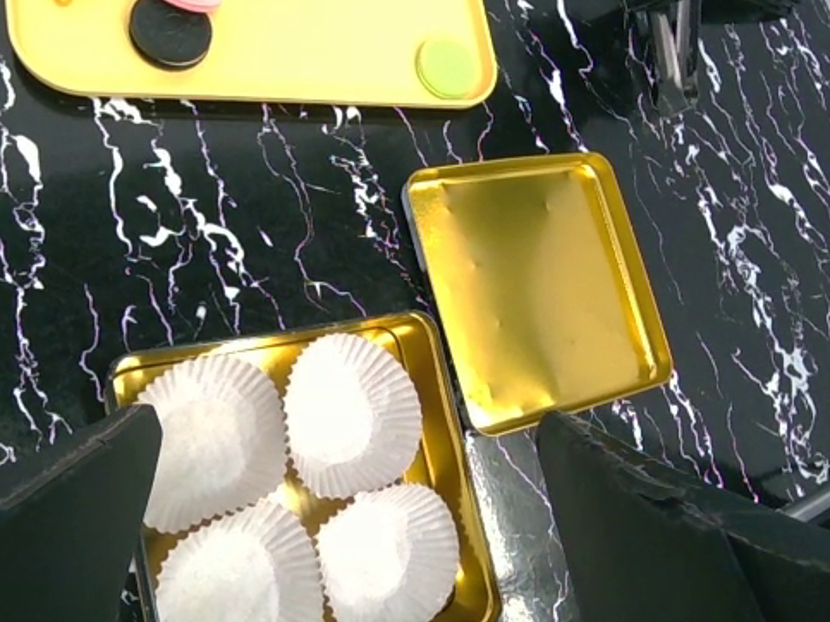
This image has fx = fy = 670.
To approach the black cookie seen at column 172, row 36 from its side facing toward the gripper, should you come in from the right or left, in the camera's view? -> Right.
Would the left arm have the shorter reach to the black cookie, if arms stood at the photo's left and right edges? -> Yes.
